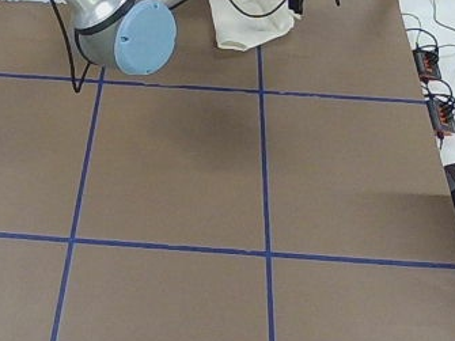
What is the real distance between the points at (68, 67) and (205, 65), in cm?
35.0
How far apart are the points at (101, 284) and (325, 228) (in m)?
0.469
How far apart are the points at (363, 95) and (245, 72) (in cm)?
29.3
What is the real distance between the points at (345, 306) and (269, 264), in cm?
15.6
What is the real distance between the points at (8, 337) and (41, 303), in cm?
7.8
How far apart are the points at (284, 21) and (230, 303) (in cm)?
73.0
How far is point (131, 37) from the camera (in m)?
0.746
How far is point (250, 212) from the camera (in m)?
1.059
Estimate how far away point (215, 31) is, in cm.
133.5
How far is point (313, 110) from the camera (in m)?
1.208
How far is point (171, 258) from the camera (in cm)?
100.0
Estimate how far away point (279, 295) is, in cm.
96.0
